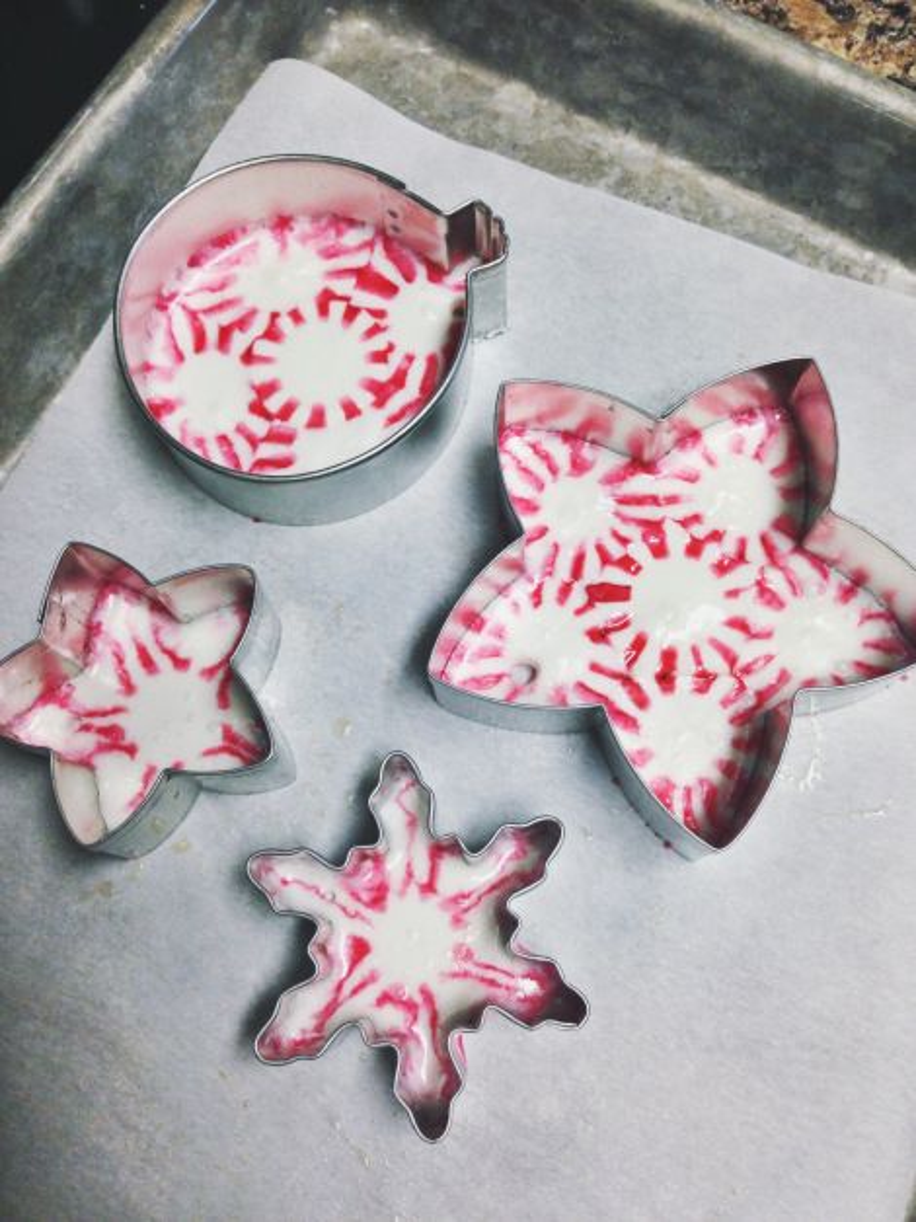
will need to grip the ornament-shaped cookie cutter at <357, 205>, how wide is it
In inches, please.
Probably around 2.8 inches.

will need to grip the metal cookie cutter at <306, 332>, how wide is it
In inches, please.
Probably around 2.9 inches.

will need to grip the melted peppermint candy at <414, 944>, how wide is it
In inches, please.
Probably around 2.5 inches.

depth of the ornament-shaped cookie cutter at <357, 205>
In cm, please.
The depth is 39.1 centimeters.

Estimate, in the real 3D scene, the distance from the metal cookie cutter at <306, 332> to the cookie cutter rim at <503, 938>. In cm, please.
About 12.7 centimeters.

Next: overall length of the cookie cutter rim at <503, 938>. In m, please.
Best guess, 0.074 meters.

